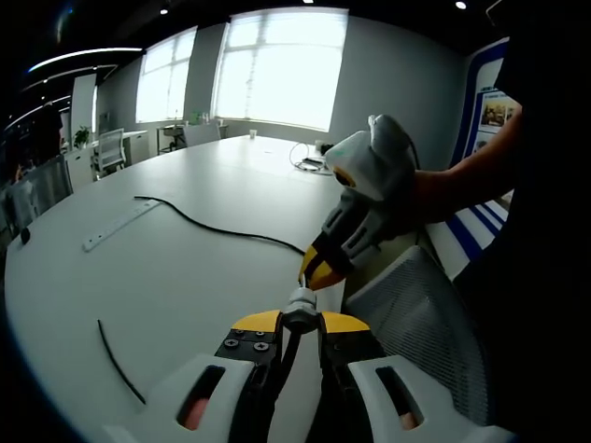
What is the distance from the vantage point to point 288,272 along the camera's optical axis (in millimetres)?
374

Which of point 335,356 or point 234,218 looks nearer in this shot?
point 335,356

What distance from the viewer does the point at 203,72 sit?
2162 mm

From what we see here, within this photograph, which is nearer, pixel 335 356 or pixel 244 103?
pixel 335 356

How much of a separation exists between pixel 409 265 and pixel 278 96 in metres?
2.573

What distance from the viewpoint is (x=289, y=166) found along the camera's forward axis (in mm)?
1037

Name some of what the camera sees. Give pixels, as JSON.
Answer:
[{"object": "white cable gland", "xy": [299, 303]}]

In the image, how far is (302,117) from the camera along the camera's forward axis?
2.212m

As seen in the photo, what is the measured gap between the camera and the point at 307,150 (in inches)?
60.99

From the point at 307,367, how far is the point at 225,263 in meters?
0.245

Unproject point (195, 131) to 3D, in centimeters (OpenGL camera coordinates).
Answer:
(-83.6, 74.8, -137.6)

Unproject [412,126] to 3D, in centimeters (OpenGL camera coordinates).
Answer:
(129.5, 107.1, -173.8)

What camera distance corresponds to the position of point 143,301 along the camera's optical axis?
9.47 inches

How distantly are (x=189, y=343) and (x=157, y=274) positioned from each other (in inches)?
6.34

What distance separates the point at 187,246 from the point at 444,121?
2538mm

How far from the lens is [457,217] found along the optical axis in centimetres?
149.0

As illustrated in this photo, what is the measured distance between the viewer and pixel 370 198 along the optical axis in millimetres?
180
